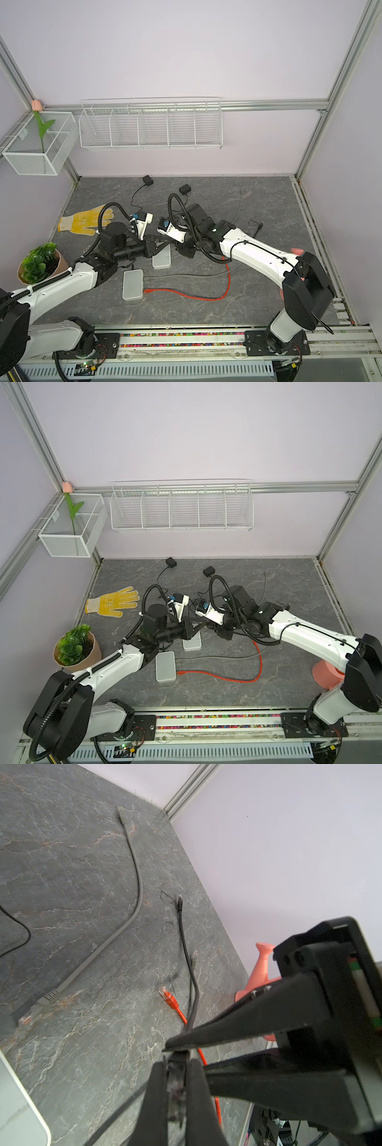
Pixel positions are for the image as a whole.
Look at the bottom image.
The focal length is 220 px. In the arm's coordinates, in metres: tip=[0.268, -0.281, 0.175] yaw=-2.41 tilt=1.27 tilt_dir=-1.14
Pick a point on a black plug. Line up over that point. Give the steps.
Black plug: pixel (176, 1081)
Going straight down, the gripper lands at: (169, 1076)
Offset right in the picture: about -0.004 m
Offset up in the picture: about -0.003 m
Picture right, in the arm's axes = (cos(yaw), sin(yaw)) = (cos(-2.41), sin(-2.41)) = (-0.744, -0.668)
Picture up, in the arm's axes = (-sin(yaw), cos(yaw)) = (0.668, -0.744)
Move = offset right * picture right + offset up * picture up = -0.004 * (-0.744, -0.668) + (-0.003) * (0.668, -0.744) = (0.001, 0.005) m
Target = tip + move = (0.268, -0.281) + (0.001, 0.005) = (0.269, -0.276) m
Distance to move = sqrt(0.001^2 + 0.005^2) = 0.005 m
Lined up already (within 0.02 m)? 0.005 < 0.02, so yes
